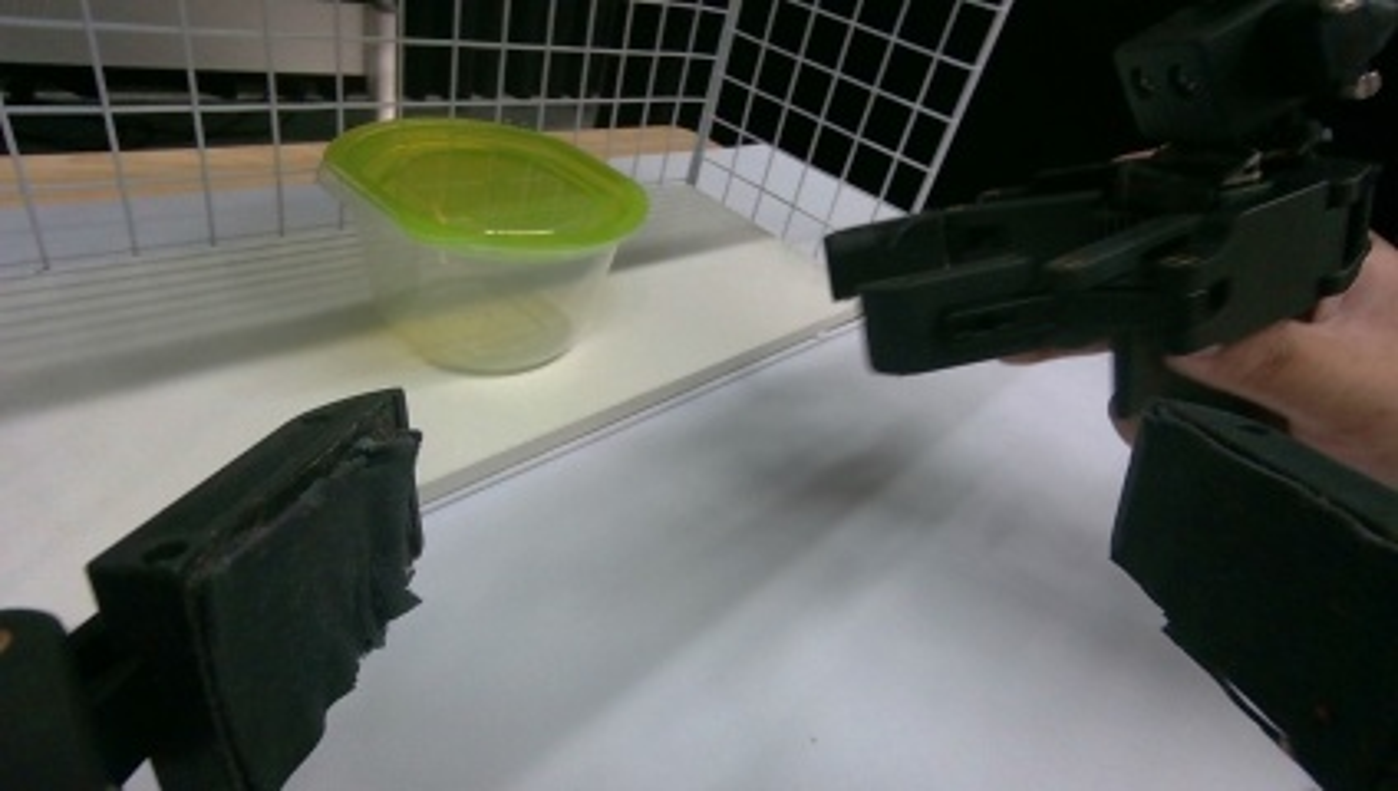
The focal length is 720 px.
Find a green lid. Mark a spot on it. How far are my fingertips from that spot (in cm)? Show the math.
Where the fingertips would meet: at (760, 443), depth ≈ 11.4 cm
Green lid: at (486, 212), depth ≈ 27.1 cm
Forward = object depth − fingertip depth = 27.1 − 11.4 = 15.7 cm
Right of the fingertips ≈ -9.0 cm
Down from the fingertips ≈ -7.7 cm
Straight-line distance = √(forward² + right² + down²) = √(15.7² + (-9.0)² + (-7.7)²) = 19.7 cm
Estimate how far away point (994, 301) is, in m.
0.179
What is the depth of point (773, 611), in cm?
23.0
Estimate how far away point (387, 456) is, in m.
0.079
